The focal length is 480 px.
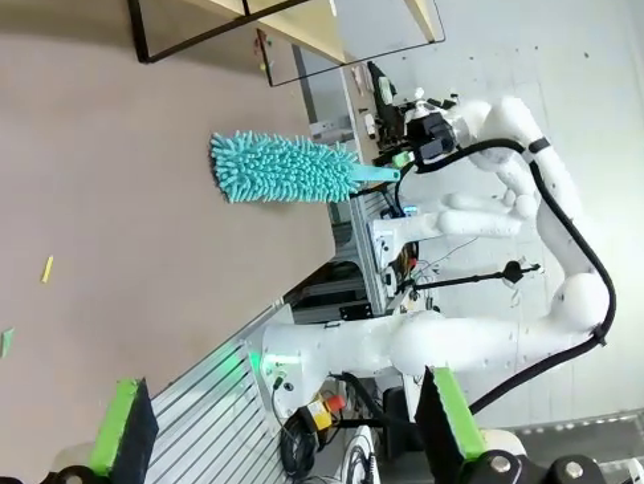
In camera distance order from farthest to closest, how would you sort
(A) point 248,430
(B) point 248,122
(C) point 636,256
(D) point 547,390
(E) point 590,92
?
1. (D) point 547,390
2. (C) point 636,256
3. (E) point 590,92
4. (A) point 248,430
5. (B) point 248,122

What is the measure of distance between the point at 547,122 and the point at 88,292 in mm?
3443

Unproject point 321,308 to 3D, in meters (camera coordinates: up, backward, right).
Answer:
(-0.317, -2.293, -0.002)

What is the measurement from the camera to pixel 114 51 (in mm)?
519

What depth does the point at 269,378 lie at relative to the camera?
3.231ft

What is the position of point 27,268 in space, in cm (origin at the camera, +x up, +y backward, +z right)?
(-2.2, -37.5, -26.3)

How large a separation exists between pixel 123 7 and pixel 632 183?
11.937ft

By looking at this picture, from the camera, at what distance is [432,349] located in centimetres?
88.6

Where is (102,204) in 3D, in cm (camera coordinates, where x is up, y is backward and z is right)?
(4.2, -47.9, -23.5)

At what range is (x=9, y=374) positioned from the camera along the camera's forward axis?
1.102 feet

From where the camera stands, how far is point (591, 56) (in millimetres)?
2922

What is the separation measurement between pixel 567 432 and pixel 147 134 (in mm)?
4595

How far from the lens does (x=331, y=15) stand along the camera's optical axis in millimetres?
848

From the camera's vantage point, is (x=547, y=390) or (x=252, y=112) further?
(x=547, y=390)

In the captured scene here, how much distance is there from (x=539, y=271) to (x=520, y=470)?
359.1 cm

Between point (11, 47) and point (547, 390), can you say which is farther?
point (547, 390)

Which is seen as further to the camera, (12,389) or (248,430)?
(248,430)

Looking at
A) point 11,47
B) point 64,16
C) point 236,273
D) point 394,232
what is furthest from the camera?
point 394,232

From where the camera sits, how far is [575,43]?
9.624ft

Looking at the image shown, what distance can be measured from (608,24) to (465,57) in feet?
3.765

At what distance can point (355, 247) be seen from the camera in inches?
89.03

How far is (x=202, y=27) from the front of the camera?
0.719 m

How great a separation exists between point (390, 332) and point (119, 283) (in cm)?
60.5
